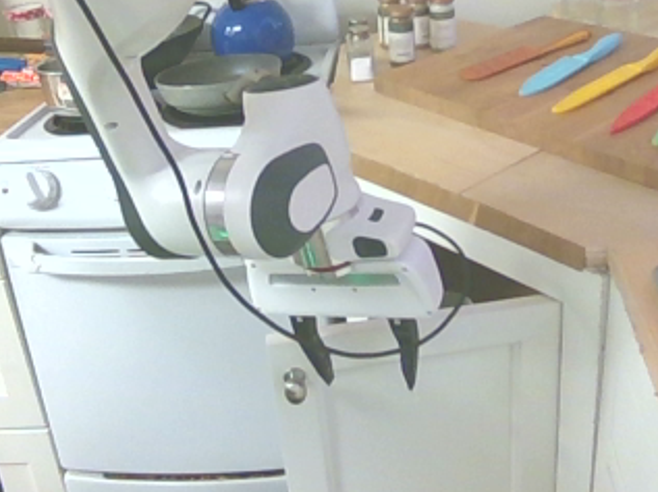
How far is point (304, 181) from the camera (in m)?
0.673
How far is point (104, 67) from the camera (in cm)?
60.1
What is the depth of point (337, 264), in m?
0.782
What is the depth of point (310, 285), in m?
0.817
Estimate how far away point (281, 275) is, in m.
0.827
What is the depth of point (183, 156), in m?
0.711
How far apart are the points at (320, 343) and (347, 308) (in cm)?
7.1
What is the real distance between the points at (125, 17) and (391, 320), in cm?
42.1
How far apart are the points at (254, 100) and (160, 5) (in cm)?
17.9
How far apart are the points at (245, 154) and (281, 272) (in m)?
0.197
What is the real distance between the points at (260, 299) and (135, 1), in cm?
40.8
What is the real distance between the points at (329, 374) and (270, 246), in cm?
27.7
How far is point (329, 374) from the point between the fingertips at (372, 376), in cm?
4.7
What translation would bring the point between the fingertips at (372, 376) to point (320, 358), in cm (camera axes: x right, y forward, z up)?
-5.5, -0.4, 2.1
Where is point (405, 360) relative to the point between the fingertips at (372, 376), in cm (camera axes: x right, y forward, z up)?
3.2, -4.2, 3.0
